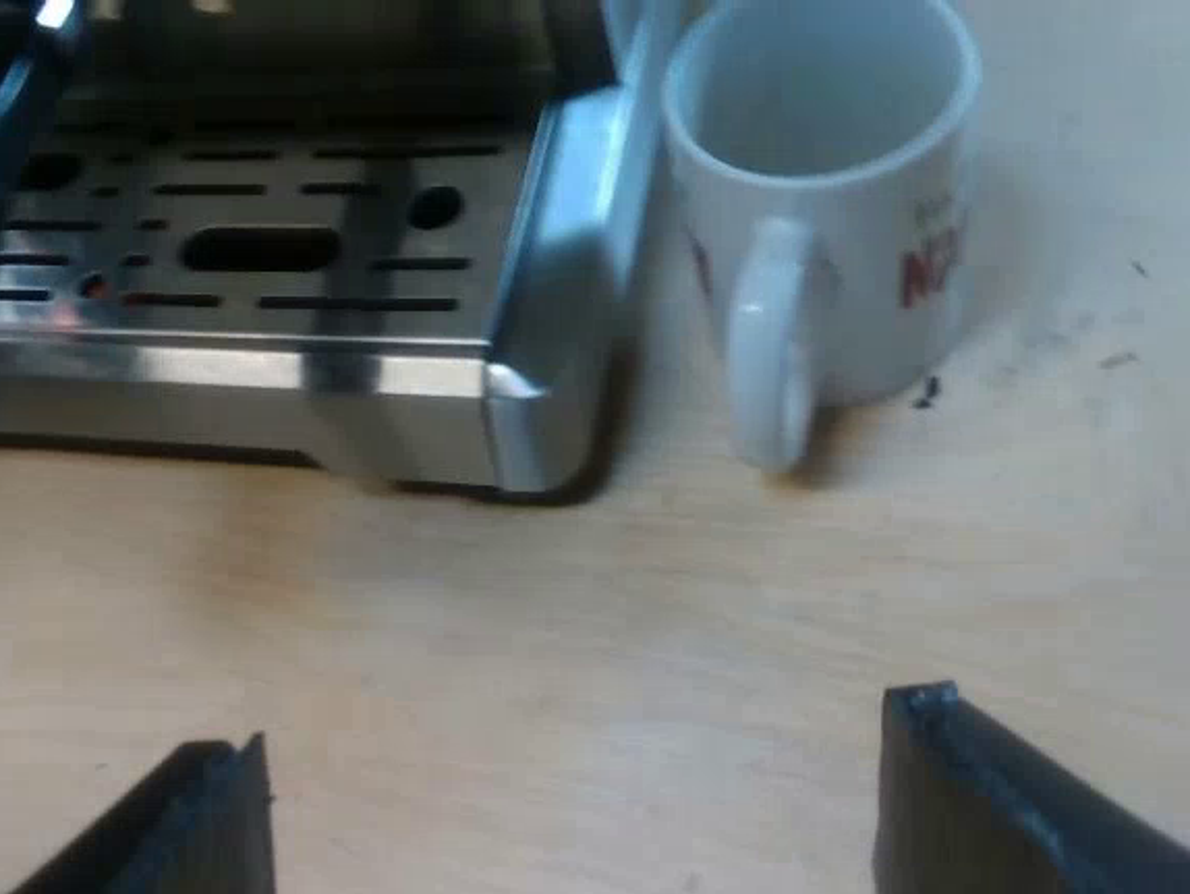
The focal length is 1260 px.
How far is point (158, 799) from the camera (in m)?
0.096
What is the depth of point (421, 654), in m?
0.384
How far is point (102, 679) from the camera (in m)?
0.403
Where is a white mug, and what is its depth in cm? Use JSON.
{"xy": [824, 198], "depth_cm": 32.0}
